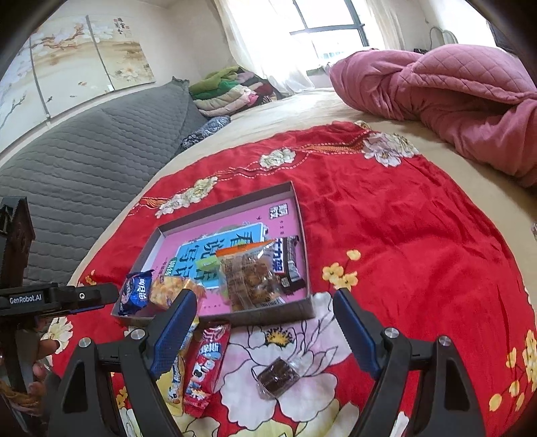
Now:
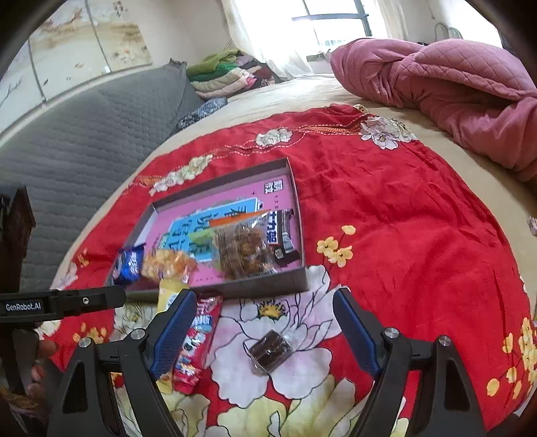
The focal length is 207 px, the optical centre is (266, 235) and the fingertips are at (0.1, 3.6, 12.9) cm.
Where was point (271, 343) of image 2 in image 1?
[278, 371]
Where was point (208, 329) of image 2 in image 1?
[217, 356]
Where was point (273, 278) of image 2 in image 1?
[280, 306]
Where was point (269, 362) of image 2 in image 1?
[276, 388]
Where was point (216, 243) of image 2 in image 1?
[223, 272]
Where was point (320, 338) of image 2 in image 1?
[326, 364]
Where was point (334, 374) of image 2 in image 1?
[339, 398]
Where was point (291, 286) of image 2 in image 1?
[297, 314]
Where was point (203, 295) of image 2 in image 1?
[212, 324]
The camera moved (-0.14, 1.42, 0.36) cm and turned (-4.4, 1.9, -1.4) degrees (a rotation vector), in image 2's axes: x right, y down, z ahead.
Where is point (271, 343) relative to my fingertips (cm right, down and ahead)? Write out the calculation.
In image 1: (278, 371)
Lens distortion: too large to triangulate
Depth by eye ≈ 14.5 cm
Right of the camera ≈ 0.4 cm
Down from the camera ≈ 8.4 cm
From the fingertips = (right, down, depth) − fingertips = (0.4, 8.4, 14.5) − (0.1, 3.6, 12.9) = (0.3, 4.8, 1.6) cm
If I closed now, would that point be between the fingertips? no
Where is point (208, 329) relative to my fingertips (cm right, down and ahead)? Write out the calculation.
In image 1: (217, 356)
Lens distortion: too large to triangulate
Depth by eye ≈ 17.5 cm
Right of the camera ≈ -5.5 cm
Down from the camera ≈ 8.9 cm
From the fingertips = (right, down, depth) − fingertips = (-5.5, 8.9, 17.5) − (0.1, 3.6, 12.9) = (-5.6, 5.3, 4.6) cm
If I closed now, would that point be between the fingertips? no
